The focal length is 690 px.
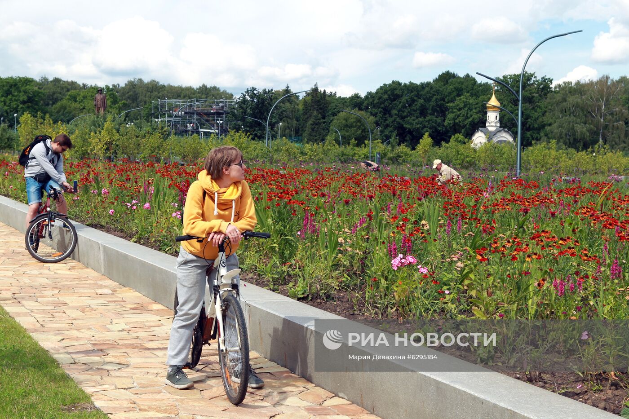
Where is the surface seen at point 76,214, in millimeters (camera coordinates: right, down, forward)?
(-4358, 90, 12695)

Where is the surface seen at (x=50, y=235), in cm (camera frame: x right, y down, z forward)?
(-374, 36, 985)

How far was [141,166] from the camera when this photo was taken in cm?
1451

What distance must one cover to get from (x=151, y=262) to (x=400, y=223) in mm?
2807

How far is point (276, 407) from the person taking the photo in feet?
14.3

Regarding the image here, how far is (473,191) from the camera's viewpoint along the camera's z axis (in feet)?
25.7

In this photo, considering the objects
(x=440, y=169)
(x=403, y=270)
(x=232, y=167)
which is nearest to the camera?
(x=232, y=167)

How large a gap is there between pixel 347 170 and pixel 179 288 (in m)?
15.2

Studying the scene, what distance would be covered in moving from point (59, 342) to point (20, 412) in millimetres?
1911

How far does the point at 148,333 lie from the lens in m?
6.18

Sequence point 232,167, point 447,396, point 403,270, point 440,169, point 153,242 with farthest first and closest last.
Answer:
point 440,169, point 153,242, point 403,270, point 232,167, point 447,396

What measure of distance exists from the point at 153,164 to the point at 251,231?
8.92m

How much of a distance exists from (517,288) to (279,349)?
182cm

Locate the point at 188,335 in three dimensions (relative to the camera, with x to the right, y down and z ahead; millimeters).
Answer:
(-855, 857, 4711)

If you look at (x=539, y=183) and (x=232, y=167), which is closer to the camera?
(x=232, y=167)

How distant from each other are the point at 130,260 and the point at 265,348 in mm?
3220

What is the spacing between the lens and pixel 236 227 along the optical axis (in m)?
4.35

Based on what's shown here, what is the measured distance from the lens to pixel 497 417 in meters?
3.33

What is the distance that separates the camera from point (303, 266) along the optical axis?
6602mm

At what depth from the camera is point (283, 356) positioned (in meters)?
5.21

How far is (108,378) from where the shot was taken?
4.82m

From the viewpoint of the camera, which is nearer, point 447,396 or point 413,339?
point 447,396

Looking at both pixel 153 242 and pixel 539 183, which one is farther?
pixel 539 183
